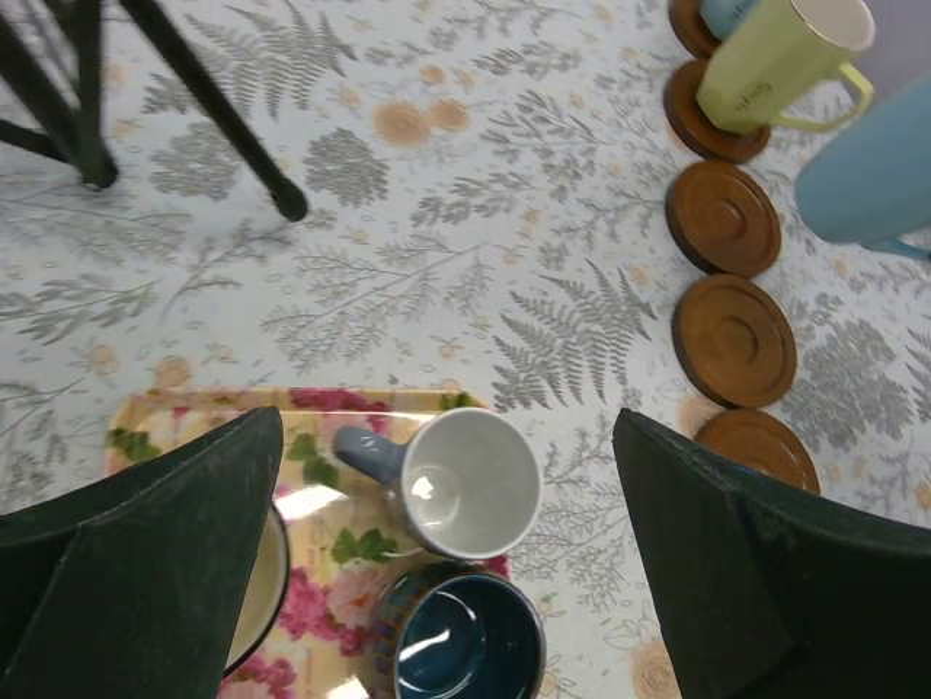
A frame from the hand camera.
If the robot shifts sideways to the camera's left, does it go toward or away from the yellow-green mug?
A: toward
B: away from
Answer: B
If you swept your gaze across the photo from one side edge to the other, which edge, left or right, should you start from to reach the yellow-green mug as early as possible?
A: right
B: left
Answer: A
